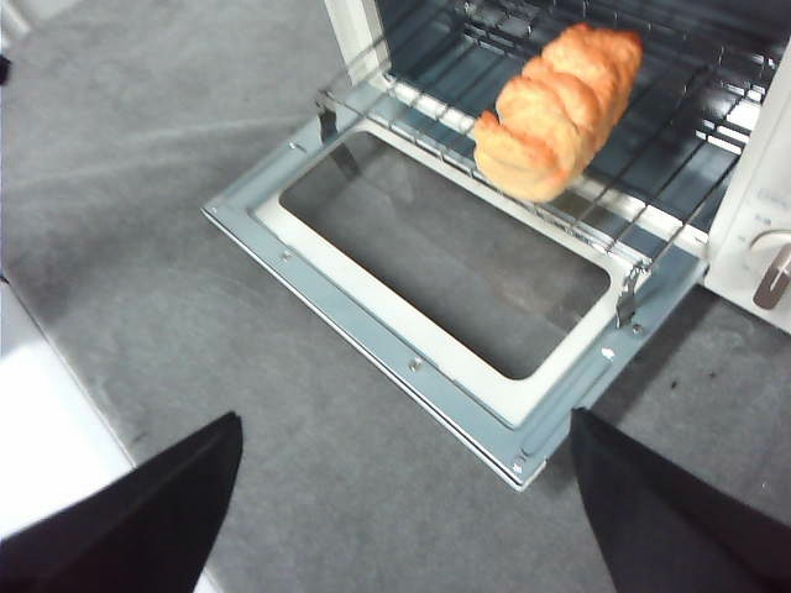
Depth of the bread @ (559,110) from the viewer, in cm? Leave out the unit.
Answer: 29.8
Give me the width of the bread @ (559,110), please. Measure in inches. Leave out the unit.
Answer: 2.4
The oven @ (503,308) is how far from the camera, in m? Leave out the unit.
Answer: 0.372
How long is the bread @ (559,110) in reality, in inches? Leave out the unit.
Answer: 4.3
